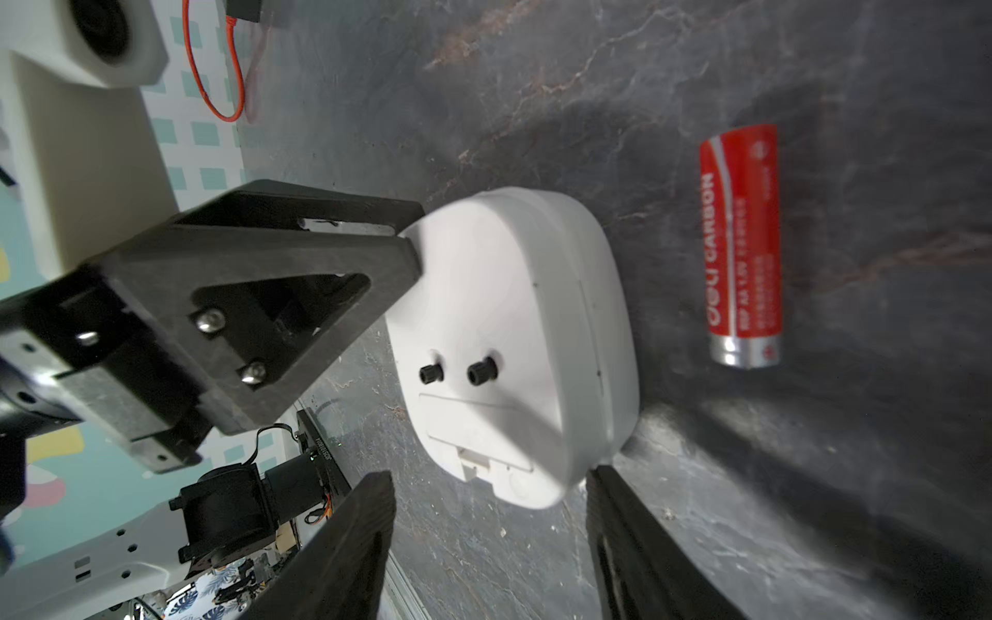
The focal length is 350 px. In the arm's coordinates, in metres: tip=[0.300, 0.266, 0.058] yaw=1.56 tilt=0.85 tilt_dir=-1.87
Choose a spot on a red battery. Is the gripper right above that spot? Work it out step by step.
Red battery: pixel (744, 246)
Where the gripper would land: (526, 471)
Gap right in the picture ≈ 0.040 m
Gap up in the picture ≈ 0.064 m
Picture right, in the arm's axes = (cos(yaw), sin(yaw)) = (cos(1.56), sin(1.56)) = (0.011, 1.000)
Picture up, in the arm's axes = (-sin(yaw), cos(yaw)) = (-1.000, 0.011)
Move = gap right × picture right + gap up × picture up = 0.040 × (0.011, 1.000) + 0.064 × (-1.000, 0.011) = (-0.064, 0.041) m
Target = tip + move = (0.300, 0.266) + (-0.064, 0.041) = (0.236, 0.307) m
Distance to move = √((-0.064)² + 0.041²) = 0.076 m
Lined up (within 0.02 m)? 0.076 ≥ 0.02, so no
